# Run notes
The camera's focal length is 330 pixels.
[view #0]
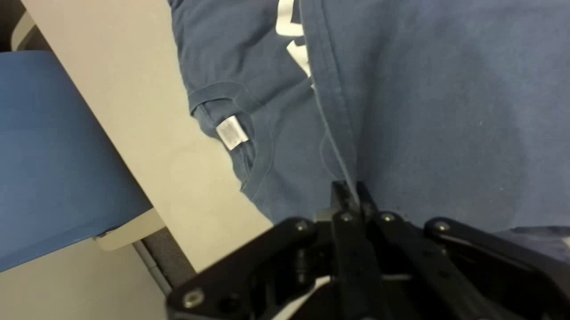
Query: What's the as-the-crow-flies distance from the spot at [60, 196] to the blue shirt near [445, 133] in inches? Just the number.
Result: 28.0
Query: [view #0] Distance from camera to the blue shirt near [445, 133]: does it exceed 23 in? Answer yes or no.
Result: no
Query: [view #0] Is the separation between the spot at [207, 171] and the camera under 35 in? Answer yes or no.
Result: yes
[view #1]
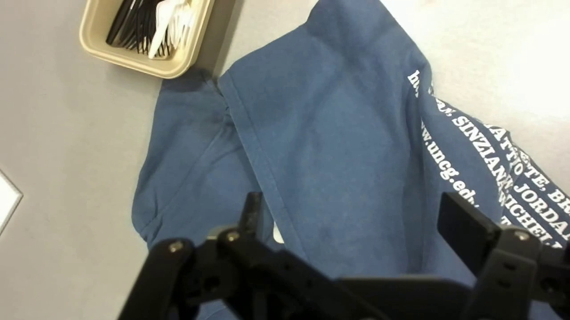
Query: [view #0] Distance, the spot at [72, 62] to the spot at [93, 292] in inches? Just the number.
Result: 46.9
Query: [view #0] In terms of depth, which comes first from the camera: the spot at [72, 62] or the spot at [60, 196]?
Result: spot at [72, 62]
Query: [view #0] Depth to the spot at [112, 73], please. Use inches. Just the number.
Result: 19.6
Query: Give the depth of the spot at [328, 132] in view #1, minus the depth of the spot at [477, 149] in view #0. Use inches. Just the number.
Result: 3.5
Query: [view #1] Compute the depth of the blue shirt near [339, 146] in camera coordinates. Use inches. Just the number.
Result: 13.2
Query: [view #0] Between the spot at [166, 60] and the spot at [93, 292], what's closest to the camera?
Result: spot at [166, 60]
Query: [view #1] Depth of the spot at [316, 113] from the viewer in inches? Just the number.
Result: 13.6
